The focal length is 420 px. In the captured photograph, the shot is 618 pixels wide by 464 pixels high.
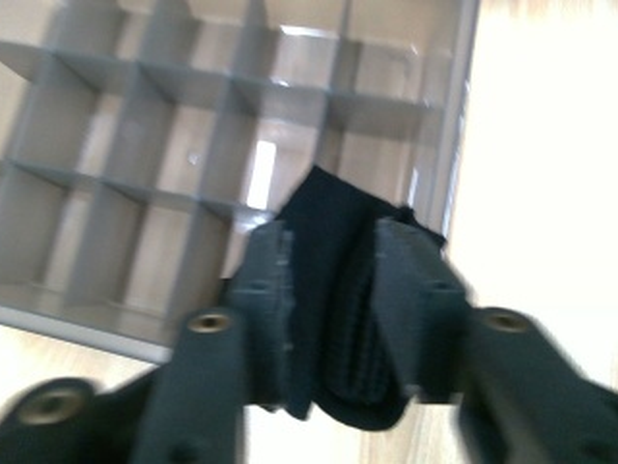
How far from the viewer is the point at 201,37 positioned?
0.310 meters

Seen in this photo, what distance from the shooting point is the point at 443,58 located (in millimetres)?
232

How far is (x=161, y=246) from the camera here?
278 millimetres

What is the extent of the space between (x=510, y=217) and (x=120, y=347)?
240 millimetres

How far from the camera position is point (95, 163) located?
0.293 meters

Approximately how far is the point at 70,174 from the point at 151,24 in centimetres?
11.0

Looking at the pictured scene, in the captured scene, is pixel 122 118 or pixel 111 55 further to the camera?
pixel 111 55

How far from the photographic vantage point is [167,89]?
27.6cm

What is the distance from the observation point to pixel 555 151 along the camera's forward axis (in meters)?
0.282

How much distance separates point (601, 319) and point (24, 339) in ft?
1.209

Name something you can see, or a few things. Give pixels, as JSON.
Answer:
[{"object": "black sock", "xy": [333, 223]}]

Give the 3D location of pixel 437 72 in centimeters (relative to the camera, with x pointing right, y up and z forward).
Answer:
(7.2, 9.0, 24.1)

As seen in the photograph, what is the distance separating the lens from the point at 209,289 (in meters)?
0.271

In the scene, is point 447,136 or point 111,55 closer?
point 447,136

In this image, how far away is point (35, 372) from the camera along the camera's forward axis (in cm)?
26.5

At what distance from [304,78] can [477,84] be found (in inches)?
4.72

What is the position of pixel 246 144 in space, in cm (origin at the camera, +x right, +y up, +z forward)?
(-4.4, 6.0, 28.7)

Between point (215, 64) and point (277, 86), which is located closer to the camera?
point (277, 86)
